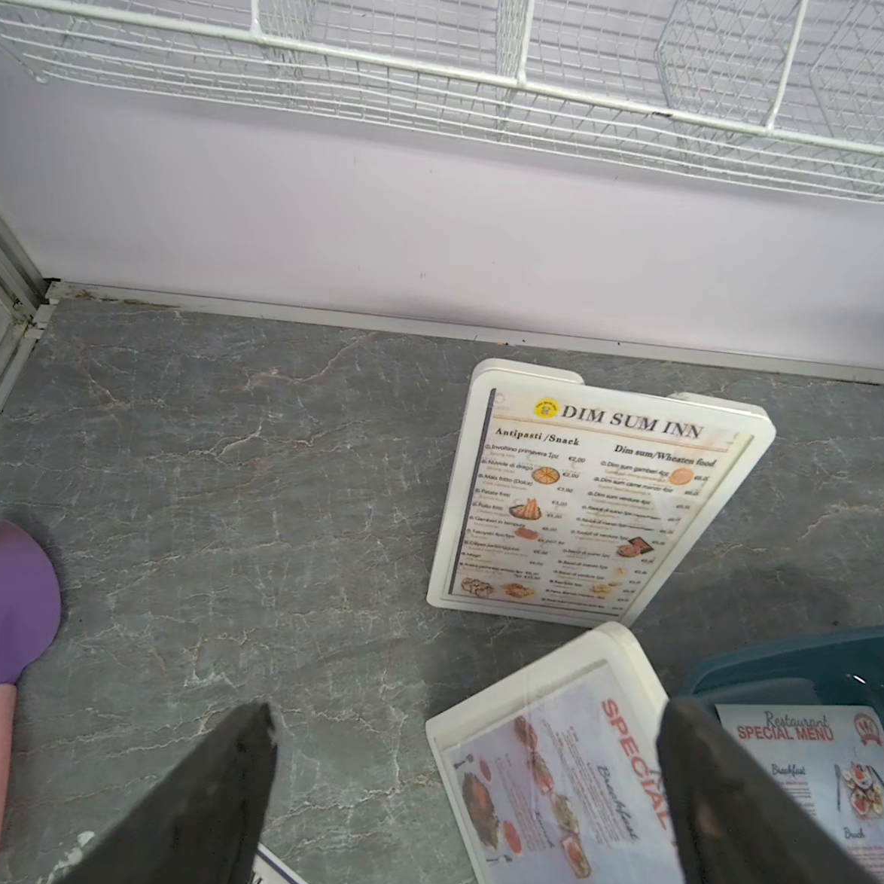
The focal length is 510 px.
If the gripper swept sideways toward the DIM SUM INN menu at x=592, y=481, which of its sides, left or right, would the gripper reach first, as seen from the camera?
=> left
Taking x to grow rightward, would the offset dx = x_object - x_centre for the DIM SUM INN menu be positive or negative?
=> positive
